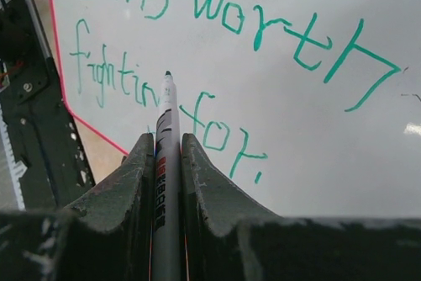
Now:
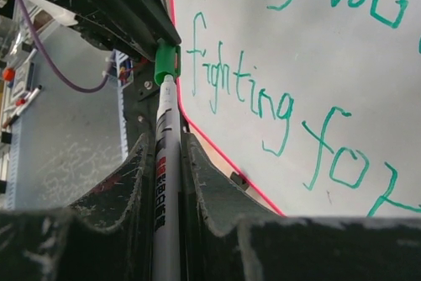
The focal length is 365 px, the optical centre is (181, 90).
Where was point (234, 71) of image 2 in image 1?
[119, 69]
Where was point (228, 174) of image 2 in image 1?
[118, 160]
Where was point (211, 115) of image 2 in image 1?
[98, 109]
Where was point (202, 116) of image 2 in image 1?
[89, 111]
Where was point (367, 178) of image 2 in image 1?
[229, 142]
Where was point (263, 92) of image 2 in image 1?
[145, 85]
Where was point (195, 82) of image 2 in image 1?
[80, 81]
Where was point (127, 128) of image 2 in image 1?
[9, 132]
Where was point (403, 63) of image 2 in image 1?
[245, 58]
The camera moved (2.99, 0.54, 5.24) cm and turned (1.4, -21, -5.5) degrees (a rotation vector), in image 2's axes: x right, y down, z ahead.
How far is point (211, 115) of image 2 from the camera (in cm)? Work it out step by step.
Match in image 1: (98, 109)
Lens distortion: small
With the camera's turn undone = (98, 109) rotated by (-1.4, 21, 5.5) degrees = (231, 116)
Parallax in x = 231 - 211 = 20 px
Pixels from centre = 231 - 181 = 50 px
Depth = (focal length * move right - pixels from centre * move ahead) / parallax = (365 * 2.99 - 50 * 5.24) / 20 = (1091.35 - 262) / 20 = 829.35 / 20 = 41.5 cm
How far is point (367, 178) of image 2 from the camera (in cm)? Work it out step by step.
Match in image 1: (229, 142)
Lens distortion: small
With the camera's turn undone = (229, 142) rotated by (-1.4, 21, 5.5) degrees = (373, 170)
Parallax in y = 170 - 178 = -8 px, too small to triangulate
Depth: about 23.3 cm
